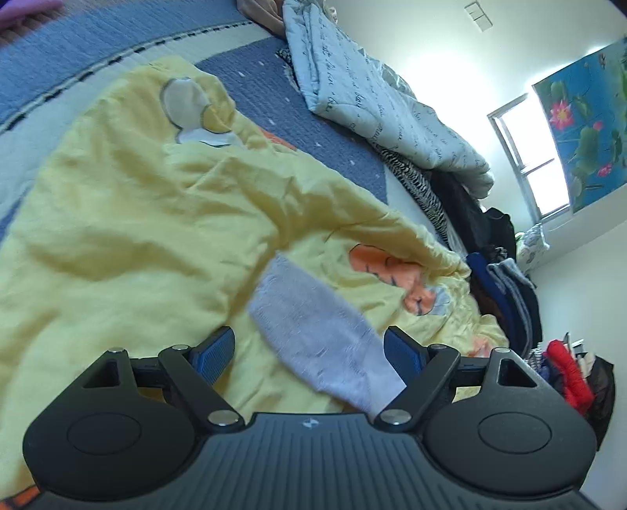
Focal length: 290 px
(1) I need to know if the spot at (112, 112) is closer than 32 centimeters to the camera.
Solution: yes
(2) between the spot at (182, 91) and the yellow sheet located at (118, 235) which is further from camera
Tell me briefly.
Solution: It would be the spot at (182, 91).
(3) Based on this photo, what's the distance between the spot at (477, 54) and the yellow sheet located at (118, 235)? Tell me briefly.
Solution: That's roughly 189.5 centimeters.
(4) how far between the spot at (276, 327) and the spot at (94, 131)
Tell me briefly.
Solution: About 15.8 centimeters, straight-line.
